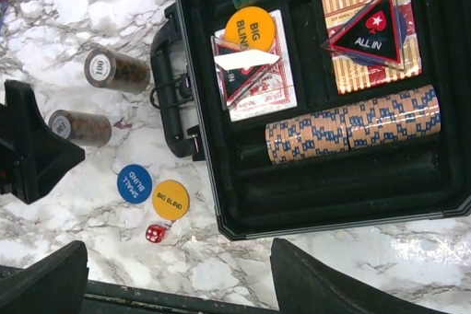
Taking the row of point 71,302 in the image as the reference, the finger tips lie above it.
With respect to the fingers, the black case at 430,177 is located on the right.
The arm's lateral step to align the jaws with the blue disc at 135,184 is 6.3 cm to the left.
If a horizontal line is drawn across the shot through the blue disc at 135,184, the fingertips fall below it.
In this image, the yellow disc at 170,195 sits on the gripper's left.
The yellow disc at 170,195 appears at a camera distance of 42.8 cm.
